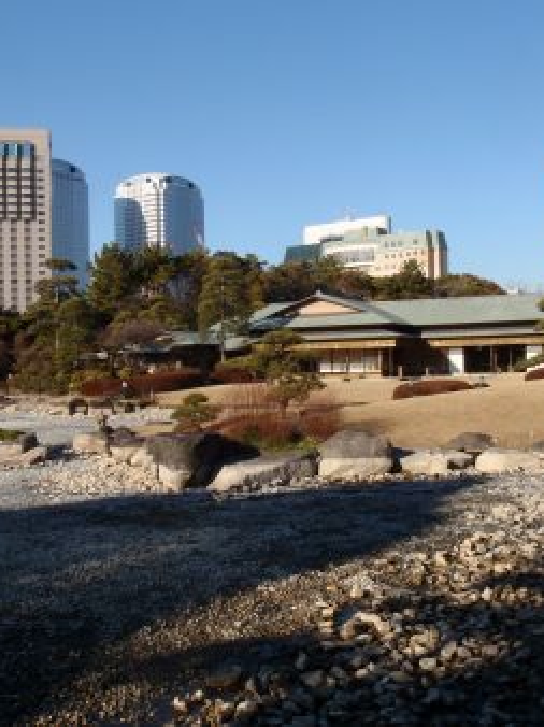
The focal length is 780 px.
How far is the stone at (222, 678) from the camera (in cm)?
361.7
